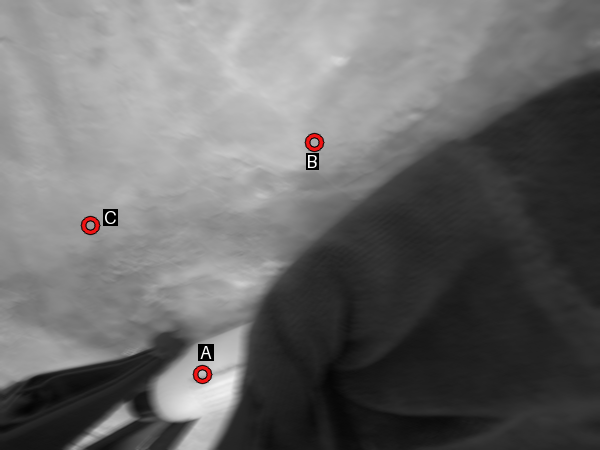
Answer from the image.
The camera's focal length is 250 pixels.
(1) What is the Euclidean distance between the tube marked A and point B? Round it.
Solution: The Euclidean distance from the tube marked A to point B measures 11cm.
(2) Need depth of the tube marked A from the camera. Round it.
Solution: The scene depth at the tube marked A is 12cm.
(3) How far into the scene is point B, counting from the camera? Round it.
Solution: Point B lies at roughly 9cm from the camera.
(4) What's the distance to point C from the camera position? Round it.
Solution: In this image, the depth of point C is roughly 13cm.
